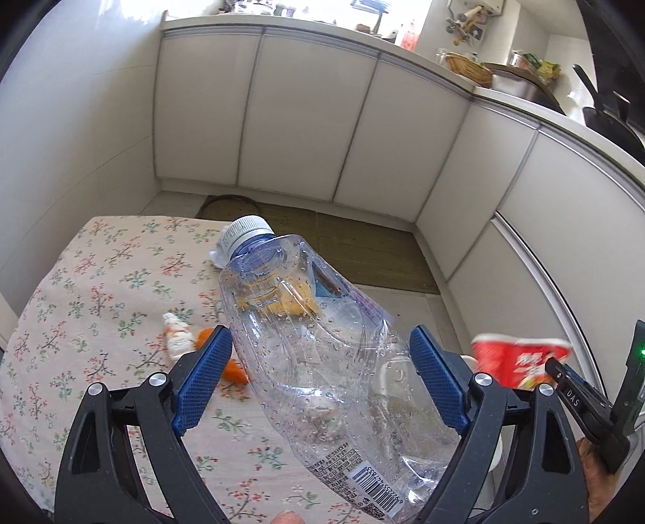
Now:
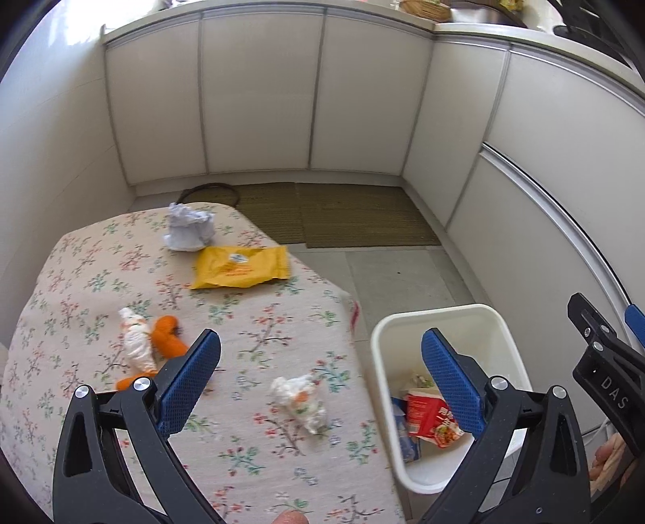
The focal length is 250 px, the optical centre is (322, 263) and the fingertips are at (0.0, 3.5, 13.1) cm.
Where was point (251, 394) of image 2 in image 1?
[282, 404]
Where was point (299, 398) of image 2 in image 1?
[327, 412]
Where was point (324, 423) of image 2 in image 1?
[339, 434]
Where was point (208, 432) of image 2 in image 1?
[241, 432]
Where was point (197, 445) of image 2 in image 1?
[229, 442]
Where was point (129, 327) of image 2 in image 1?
[175, 333]
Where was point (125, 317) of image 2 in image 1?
[171, 323]
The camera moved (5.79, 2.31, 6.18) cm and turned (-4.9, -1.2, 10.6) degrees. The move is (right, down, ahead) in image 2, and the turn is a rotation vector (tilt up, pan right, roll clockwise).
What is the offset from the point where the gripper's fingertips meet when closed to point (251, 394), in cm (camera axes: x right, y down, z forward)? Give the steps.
In image 1: (282, 404)
Lens distortion: too large to triangulate
Estimated depth ≈ 21.4 cm
Right of the camera ≈ -7.0 cm
Down from the camera ≈ 12.9 cm
From the fingertips = (right, down, depth) − fingertips = (-7.0, 12.9, 21.4) − (0.0, 3.5, 13.1) = (-7.0, 9.4, 8.3) cm
If I closed now, would that point be between the fingertips? no
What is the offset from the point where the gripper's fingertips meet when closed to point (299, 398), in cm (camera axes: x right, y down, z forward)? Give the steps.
In image 1: (327, 412)
Lens distortion: too large to triangulate
Estimated depth ≈ 19.5 cm
Right of the camera ≈ -2.0 cm
Down from the camera ≈ 11.8 cm
From the fingertips = (right, down, depth) − fingertips = (-2.0, 11.8, 19.5) − (0.0, 3.5, 13.1) = (-2.0, 8.3, 6.4) cm
If I closed now, would that point be between the fingertips? no
